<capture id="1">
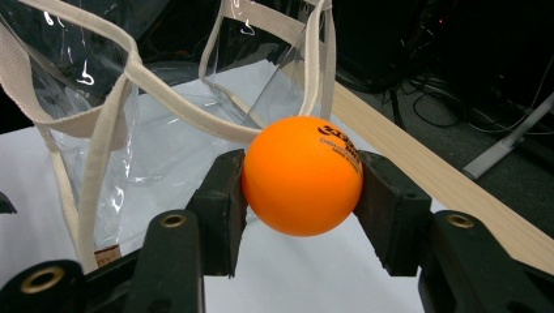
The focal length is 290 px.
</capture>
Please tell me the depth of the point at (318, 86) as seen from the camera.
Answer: 17.7 cm
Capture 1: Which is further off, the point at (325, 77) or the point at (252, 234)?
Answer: the point at (252, 234)
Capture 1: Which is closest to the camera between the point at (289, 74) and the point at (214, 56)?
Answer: the point at (289, 74)
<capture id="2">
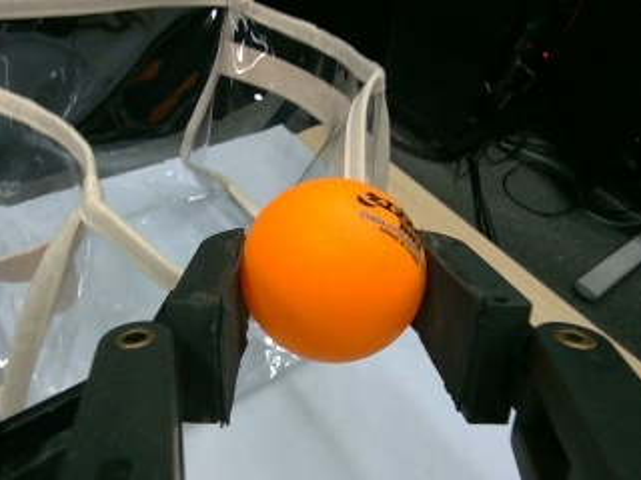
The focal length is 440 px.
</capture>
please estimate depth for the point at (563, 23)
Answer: 159.3 cm
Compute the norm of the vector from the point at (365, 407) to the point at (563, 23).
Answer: 177.0 cm
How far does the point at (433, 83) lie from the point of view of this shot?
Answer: 154.3 cm
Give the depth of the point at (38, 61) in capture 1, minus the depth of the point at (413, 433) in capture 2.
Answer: -8.4 cm
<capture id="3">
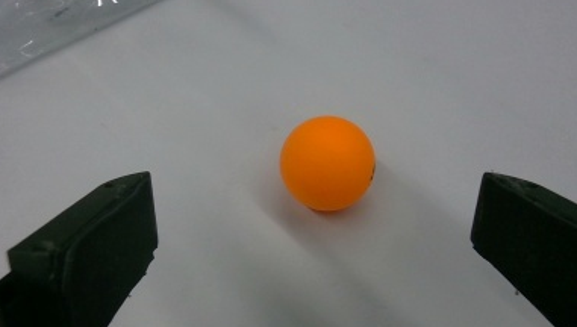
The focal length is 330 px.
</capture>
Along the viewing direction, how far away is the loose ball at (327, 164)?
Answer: 12.3 cm
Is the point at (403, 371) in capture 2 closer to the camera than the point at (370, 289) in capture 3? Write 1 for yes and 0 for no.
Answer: 0
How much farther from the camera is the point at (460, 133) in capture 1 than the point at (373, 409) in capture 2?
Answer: 112.9 cm
